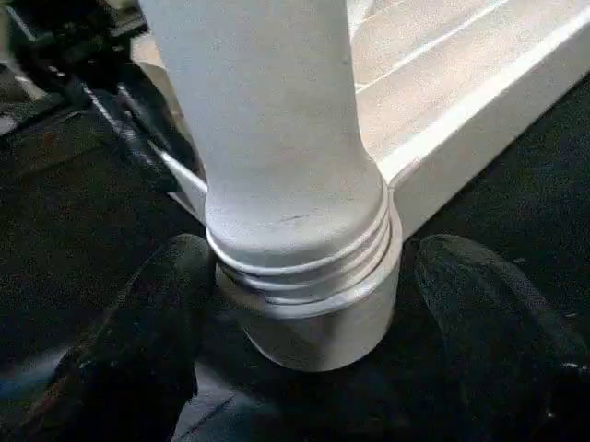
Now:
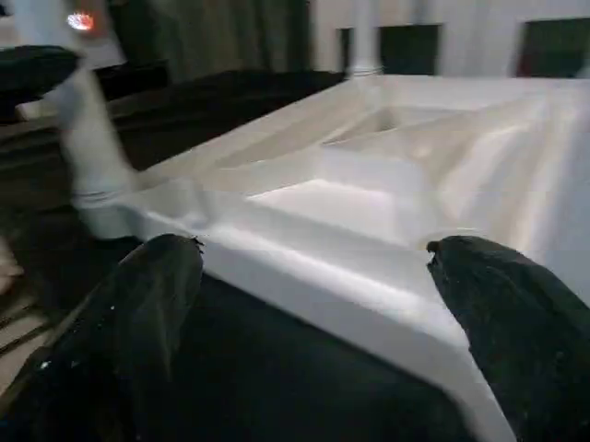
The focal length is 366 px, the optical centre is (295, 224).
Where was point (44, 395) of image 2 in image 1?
on the gripper
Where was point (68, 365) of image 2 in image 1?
on the gripper
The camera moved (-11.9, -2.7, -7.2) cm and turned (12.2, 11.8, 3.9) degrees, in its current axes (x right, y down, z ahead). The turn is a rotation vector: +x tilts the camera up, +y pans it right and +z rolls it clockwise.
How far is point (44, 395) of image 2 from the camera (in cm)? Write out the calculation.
Match in image 1: it moves with the camera, so can't triangulate
Depth ~ 5.2 cm
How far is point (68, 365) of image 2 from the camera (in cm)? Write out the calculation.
Match in image 1: it moves with the camera, so can't triangulate
Depth ~ 5.5 cm
